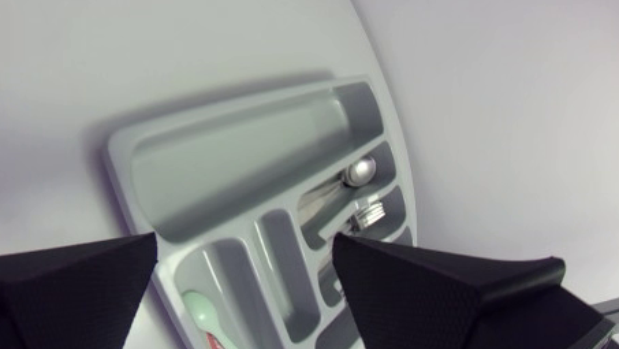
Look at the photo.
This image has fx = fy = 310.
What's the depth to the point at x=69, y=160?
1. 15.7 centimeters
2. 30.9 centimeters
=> 1
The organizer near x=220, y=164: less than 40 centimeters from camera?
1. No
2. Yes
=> 2
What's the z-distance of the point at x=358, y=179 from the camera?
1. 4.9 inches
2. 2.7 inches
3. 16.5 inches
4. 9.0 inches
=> 3
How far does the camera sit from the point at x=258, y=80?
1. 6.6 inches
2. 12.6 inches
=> 2
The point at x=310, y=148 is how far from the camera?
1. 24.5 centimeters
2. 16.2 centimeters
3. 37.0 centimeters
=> 3
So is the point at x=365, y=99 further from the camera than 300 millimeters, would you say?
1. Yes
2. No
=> 1
